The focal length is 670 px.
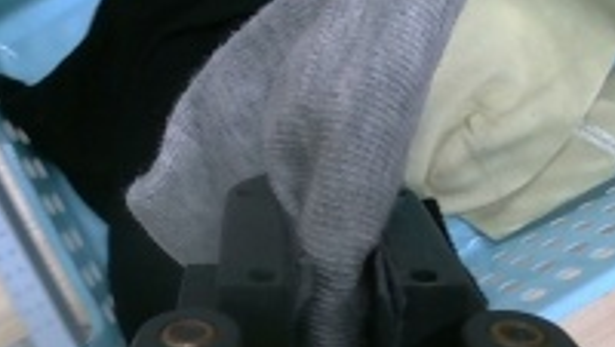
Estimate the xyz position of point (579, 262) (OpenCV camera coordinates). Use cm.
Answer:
(9.6, 3.2, 24.4)

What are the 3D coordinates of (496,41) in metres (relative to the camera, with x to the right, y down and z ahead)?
(0.082, -0.058, 0.300)

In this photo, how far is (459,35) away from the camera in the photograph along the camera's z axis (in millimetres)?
297

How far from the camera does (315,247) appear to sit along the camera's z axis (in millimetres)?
90

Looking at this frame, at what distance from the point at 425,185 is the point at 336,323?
0.683 feet

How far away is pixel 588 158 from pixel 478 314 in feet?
0.77

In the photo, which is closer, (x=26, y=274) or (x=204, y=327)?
(x=204, y=327)

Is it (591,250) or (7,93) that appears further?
(591,250)

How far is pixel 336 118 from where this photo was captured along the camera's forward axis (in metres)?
0.09

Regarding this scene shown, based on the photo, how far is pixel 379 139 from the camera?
0.09 meters

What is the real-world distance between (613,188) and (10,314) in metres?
0.26

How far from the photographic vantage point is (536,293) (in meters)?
0.24

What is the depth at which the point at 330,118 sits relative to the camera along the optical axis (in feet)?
0.30

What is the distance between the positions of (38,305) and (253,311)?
13.6 cm

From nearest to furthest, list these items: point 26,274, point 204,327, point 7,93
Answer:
point 204,327
point 26,274
point 7,93

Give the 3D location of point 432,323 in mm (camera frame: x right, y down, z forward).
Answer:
(14, 18, 79)

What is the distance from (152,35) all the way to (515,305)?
16.7 centimetres

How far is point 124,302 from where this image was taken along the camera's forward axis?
0.25m

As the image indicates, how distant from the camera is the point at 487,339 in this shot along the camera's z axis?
0.239 ft

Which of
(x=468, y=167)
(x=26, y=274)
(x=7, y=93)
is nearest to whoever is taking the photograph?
(x=26, y=274)

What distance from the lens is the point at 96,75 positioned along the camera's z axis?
0.828 ft

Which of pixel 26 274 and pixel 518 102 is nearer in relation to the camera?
pixel 26 274

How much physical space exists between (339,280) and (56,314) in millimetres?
132
